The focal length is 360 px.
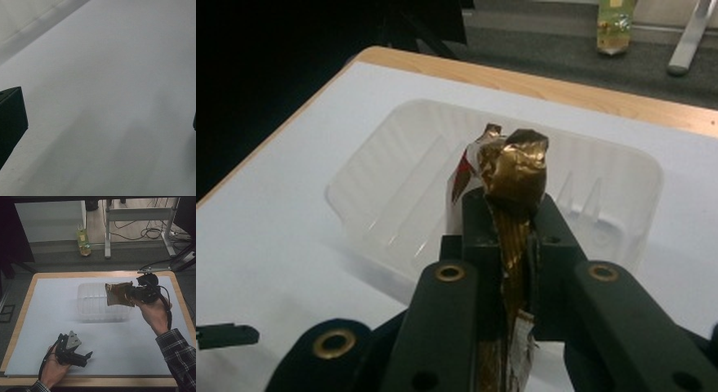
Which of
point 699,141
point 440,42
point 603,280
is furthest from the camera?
point 440,42

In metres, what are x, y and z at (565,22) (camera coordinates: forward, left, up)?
(1.593, -0.497, 0.795)

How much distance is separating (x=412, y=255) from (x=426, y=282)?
0.219m

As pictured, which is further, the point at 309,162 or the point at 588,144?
the point at 309,162

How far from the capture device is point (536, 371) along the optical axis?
26.3cm

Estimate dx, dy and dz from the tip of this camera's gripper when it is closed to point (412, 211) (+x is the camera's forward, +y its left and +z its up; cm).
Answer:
(18.6, 5.1, -0.7)

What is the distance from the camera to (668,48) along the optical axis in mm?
1397

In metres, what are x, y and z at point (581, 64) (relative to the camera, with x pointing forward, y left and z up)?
(1.449, -0.520, 0.547)

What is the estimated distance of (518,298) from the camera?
8.2 cm

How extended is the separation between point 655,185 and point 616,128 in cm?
16.4

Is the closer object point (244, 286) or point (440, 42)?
point (244, 286)

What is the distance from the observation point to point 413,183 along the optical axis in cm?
32.1

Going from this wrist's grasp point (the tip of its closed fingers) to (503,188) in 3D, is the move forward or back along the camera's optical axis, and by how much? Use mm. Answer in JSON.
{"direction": "back", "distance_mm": 22}

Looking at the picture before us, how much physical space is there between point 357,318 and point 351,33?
3.618 feet

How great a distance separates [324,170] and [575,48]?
1.414 meters

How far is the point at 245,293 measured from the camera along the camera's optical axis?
36.4 centimetres

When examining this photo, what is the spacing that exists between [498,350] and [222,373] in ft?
1.128

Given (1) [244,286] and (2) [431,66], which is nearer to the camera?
(1) [244,286]

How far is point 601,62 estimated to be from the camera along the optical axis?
4.695ft

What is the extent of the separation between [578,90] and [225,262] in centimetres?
46.2

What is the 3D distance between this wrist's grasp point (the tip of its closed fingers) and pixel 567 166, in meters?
0.194

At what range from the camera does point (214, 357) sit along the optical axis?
1.088 feet

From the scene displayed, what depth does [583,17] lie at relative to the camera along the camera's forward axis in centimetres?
154.7

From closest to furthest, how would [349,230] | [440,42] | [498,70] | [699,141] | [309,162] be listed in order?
[349,230]
[699,141]
[309,162]
[498,70]
[440,42]

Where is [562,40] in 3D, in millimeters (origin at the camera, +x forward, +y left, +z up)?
(1571, -474, 702)

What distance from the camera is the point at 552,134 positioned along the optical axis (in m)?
0.277

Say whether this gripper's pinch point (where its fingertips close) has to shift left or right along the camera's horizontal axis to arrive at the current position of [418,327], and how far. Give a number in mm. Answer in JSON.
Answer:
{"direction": "left", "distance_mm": 20}
